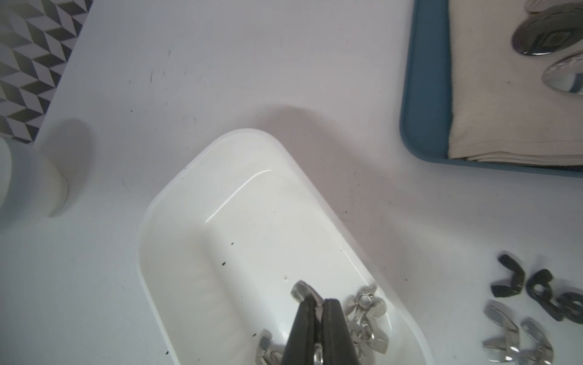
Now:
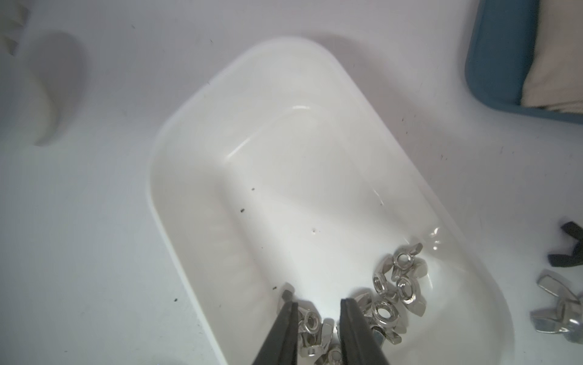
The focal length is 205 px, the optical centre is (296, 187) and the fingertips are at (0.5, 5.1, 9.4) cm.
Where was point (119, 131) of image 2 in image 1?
[118, 201]
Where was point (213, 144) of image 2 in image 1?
[195, 209]
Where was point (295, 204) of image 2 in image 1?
[268, 254]
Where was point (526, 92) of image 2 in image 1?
[450, 145]
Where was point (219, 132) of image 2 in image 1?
[200, 198]
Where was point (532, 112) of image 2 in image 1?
[457, 162]
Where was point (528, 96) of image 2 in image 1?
[452, 149]
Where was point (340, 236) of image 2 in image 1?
[308, 281]
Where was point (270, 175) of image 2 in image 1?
[246, 230]
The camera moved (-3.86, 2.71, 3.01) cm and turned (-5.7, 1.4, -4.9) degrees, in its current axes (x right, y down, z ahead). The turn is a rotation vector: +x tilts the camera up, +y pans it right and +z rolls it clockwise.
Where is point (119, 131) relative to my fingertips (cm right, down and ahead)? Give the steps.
Same point in image 1: (118, 201)
Lens distortion: small, but non-square pixels can throw off triangulation
Depth by eye ≈ 22.6 cm
Right of the camera ≈ -19.6 cm
Down from the camera ≈ -5.8 cm
From the fingertips = (right, down, depth) - fingertips = (-19.6, -5.8, 22.6) - (0.5, 5.1, 9.4) = (-20.1, -10.9, 13.2) cm
Is that point where the fingertips would close? no
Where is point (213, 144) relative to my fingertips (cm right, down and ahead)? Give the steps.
Same point in image 1: (195, 209)
Lens distortion: small, but non-square pixels can throw off triangulation
Depth by eye ≈ 19.6 cm
Right of the camera ≈ -7.9 cm
Down from the camera ≈ -3.9 cm
From the fingertips = (right, down, depth) - fingertips = (-7.9, -3.9, 19.6) - (0.5, 5.1, 9.4) = (-8.4, -9.0, 10.2) cm
Is that point where the fingertips would close? no
